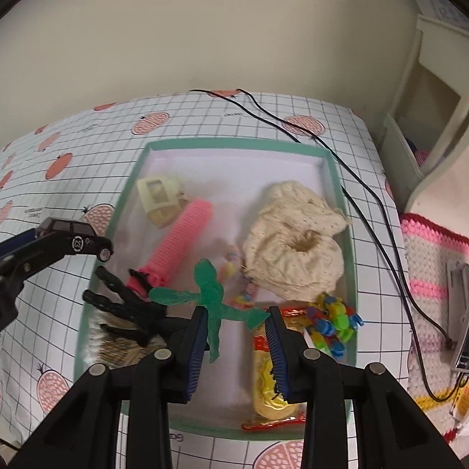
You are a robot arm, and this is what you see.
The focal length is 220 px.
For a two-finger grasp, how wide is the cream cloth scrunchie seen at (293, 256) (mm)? 84
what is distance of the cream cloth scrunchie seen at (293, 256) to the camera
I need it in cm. 16.9
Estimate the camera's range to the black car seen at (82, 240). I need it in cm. 13.8
